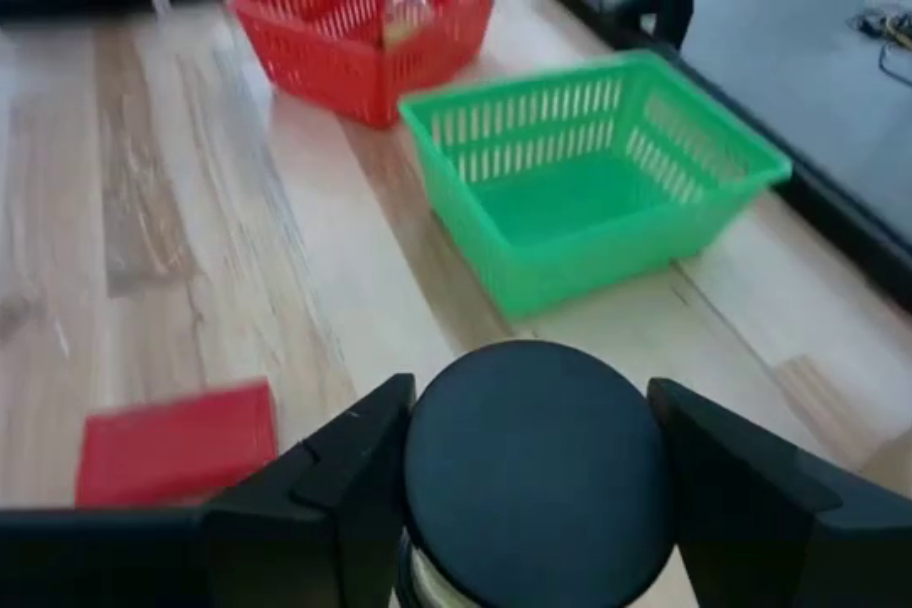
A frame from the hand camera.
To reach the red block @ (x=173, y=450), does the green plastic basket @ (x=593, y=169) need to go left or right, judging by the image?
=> Left
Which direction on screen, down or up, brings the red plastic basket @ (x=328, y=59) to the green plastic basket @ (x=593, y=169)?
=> Down
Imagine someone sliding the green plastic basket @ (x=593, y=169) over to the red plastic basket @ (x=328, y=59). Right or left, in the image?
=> Left
